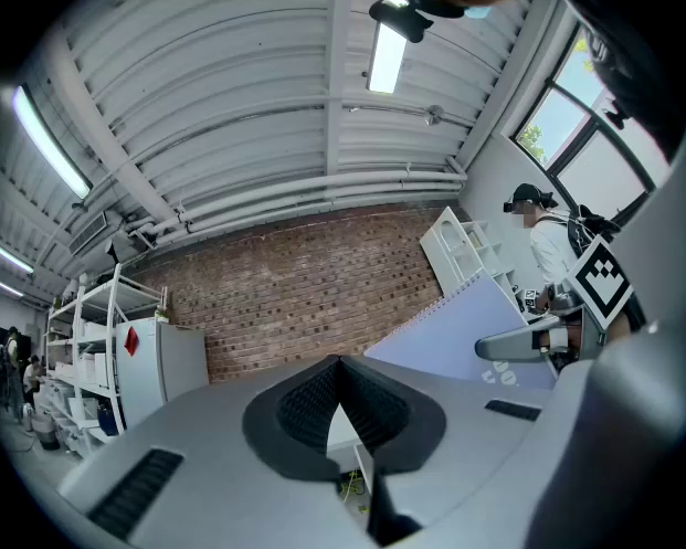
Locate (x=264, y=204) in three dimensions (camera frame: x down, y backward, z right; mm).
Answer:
(-660, -1432, -744)

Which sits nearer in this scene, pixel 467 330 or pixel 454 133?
pixel 467 330

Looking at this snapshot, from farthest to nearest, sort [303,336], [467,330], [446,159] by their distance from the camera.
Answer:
1. [446,159]
2. [303,336]
3. [467,330]

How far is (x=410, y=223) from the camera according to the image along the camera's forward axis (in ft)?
5.96

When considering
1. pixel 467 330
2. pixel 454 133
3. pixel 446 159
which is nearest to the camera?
pixel 467 330

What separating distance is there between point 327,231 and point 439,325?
159.8cm

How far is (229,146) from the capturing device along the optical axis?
1.10 metres

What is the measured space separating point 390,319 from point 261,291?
1174 millimetres

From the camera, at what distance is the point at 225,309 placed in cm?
132.1

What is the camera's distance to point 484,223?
1566 millimetres

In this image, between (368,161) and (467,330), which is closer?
(467,330)

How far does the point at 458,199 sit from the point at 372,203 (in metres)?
1.34

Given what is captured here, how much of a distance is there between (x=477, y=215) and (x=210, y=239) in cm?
329.1

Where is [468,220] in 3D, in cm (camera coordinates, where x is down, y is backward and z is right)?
(-75.3, -194.6, 175.5)

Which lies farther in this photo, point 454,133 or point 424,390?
point 454,133

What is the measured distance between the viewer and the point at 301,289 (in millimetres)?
1444

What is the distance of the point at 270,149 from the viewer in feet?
4.21

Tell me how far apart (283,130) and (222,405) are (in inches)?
70.51

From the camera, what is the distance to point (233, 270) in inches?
57.61

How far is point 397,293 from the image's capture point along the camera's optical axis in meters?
1.49

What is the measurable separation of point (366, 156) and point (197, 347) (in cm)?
243.0

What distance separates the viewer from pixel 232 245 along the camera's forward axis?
1.56 metres

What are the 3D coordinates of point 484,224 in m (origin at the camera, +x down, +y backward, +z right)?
(-0.583, -1.580, 1.666)
